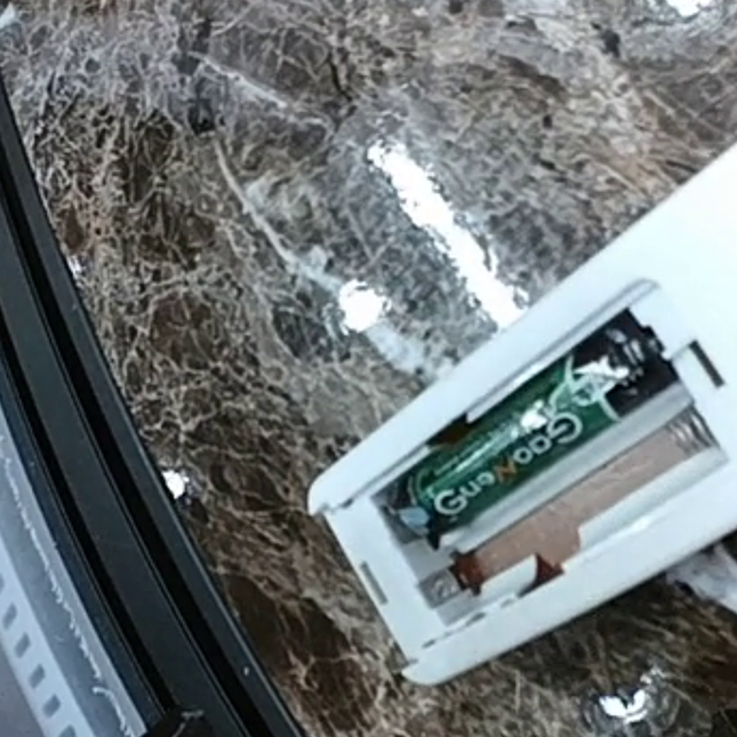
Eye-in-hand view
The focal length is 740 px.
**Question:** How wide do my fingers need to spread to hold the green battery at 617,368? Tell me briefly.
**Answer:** Probably around 1.0 centimeters.

